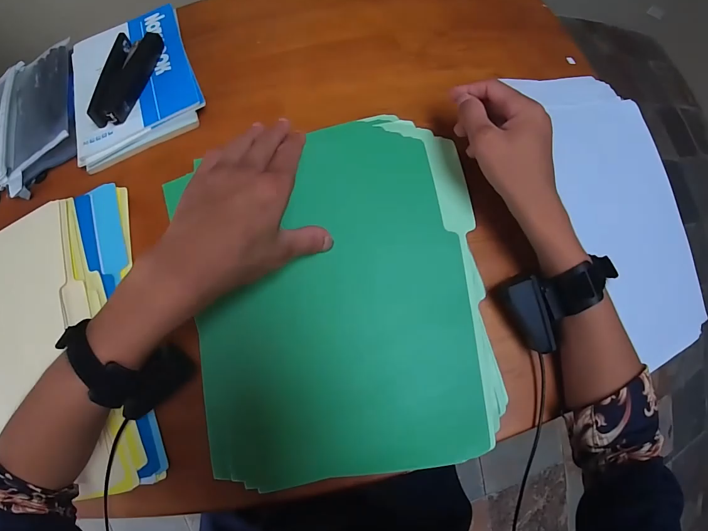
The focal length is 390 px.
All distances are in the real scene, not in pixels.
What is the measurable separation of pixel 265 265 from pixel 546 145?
247mm

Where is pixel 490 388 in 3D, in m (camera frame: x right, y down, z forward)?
(0.120, 0.101, 0.305)

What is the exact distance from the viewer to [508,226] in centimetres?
34.8

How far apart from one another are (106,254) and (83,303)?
53 millimetres

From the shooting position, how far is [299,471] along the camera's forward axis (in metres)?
0.286

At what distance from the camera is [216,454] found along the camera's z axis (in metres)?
0.283

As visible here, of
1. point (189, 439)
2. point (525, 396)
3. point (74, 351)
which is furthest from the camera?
point (525, 396)

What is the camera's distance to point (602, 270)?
274 mm

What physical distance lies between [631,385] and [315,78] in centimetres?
41.6

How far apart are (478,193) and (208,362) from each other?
0.947 feet

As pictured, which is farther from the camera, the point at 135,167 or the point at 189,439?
the point at 135,167

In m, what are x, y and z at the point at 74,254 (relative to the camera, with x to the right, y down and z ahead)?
(-0.275, -0.019, 0.311)

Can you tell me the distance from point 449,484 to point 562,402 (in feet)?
0.730

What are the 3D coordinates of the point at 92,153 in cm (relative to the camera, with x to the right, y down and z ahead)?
(-26.3, -12.6, 32.0)

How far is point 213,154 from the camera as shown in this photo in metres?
0.287

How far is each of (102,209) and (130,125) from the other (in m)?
0.092

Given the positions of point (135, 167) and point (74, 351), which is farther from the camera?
point (135, 167)

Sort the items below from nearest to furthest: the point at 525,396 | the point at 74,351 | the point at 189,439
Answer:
1. the point at 74,351
2. the point at 189,439
3. the point at 525,396

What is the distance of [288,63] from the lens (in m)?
0.368

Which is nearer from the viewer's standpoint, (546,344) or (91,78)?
(546,344)

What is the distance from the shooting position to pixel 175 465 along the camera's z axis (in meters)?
0.278

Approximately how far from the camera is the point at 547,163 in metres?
0.286

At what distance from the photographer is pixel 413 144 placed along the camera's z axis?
14.10 inches
